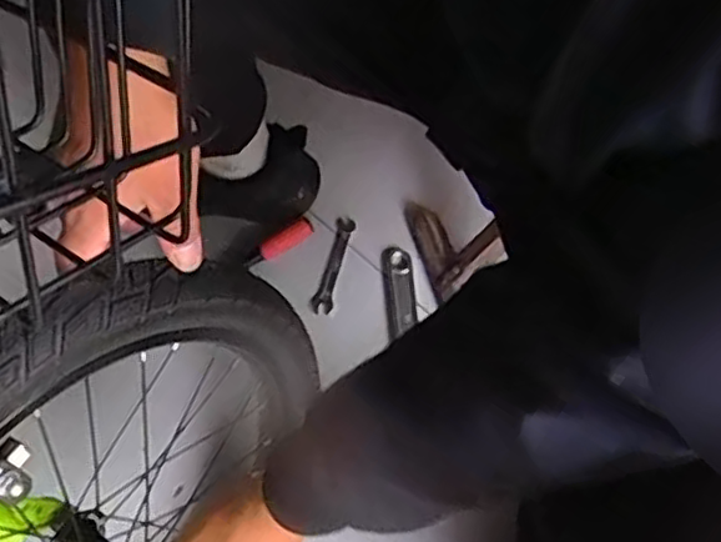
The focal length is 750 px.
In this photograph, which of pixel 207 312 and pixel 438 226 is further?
pixel 438 226

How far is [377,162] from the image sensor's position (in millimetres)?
894

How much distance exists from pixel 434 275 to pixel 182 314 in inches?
16.69

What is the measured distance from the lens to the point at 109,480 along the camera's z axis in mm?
554

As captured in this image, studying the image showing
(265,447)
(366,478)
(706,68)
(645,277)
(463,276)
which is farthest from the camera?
(463,276)

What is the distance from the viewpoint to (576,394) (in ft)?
1.002

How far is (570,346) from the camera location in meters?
0.315

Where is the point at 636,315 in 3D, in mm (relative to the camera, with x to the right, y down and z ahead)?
(107, 17, 292)

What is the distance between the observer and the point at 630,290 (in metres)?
0.294

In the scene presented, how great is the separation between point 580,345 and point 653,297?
1.44 inches

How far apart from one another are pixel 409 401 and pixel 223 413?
267mm

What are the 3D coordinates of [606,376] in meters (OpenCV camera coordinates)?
(0.097, 0.042, 0.298)

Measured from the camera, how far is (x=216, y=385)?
22.74 inches

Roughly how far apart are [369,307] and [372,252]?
0.217 feet

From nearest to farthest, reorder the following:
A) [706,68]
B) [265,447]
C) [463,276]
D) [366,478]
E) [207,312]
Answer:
[706,68] < [366,478] < [207,312] < [265,447] < [463,276]

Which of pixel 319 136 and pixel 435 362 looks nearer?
pixel 435 362

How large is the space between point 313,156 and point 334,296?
0.174 metres

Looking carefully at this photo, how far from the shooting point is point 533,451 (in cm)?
32.6

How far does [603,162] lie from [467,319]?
4.61 inches

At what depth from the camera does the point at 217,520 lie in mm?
455

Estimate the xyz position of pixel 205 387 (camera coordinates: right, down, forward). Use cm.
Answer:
(-11.7, 8.8, 56.6)

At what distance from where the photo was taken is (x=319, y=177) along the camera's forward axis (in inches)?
34.46

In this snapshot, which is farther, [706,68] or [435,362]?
[435,362]
